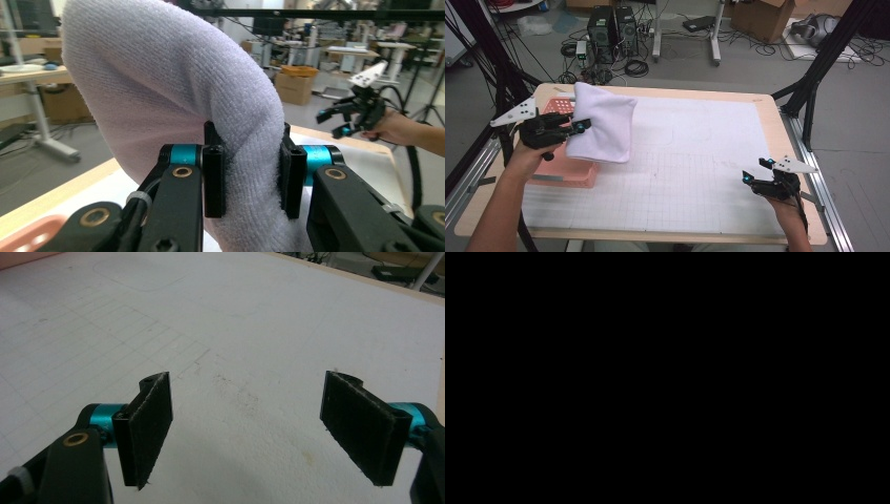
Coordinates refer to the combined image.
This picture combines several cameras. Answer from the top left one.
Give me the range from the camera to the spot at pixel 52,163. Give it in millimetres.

It's 1558 mm away.

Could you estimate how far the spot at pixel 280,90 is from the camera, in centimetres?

Its depth is about 303.1 cm.

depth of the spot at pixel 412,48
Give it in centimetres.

Close to 356.0 cm.

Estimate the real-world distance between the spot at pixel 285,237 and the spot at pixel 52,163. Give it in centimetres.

Somewhere around 191.5 cm.

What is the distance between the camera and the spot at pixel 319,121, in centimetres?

That's 55.1 cm.

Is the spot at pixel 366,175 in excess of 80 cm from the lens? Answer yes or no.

No.

